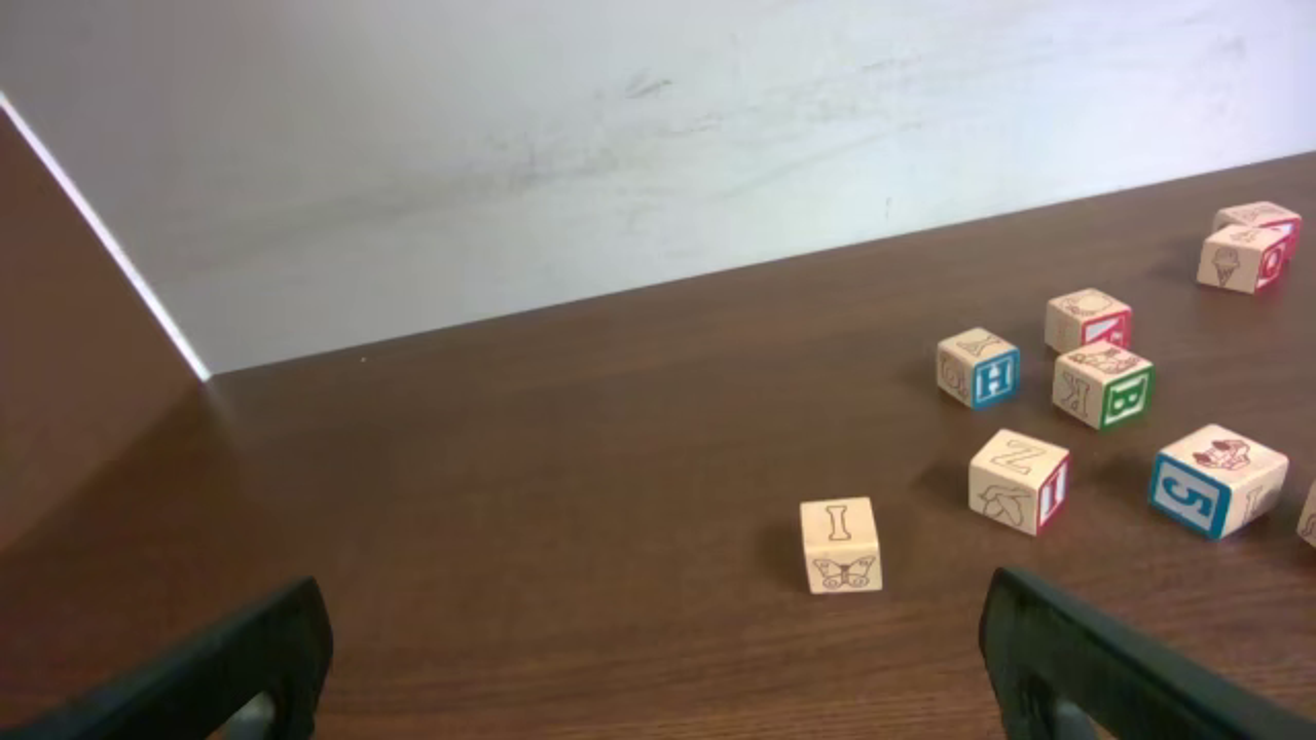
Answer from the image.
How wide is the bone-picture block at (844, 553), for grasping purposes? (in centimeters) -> 2.9 cm
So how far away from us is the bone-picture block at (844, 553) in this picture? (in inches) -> 10.7 in
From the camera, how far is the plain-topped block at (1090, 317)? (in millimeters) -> 369 mm
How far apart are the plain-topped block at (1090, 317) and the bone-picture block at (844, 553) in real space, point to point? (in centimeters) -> 21.8 cm
